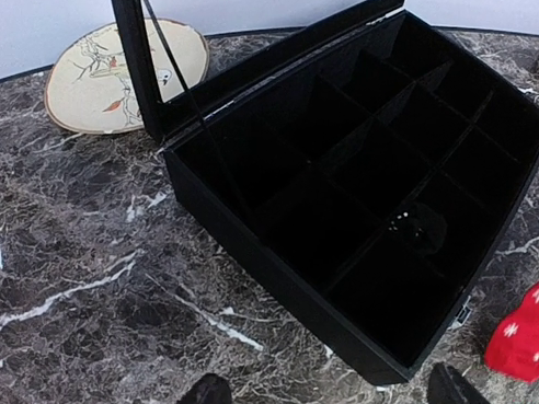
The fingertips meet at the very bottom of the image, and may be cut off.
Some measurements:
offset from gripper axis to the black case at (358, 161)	right by 1.3 inches, then down by 1.5 inches
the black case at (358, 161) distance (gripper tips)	11.7 inches
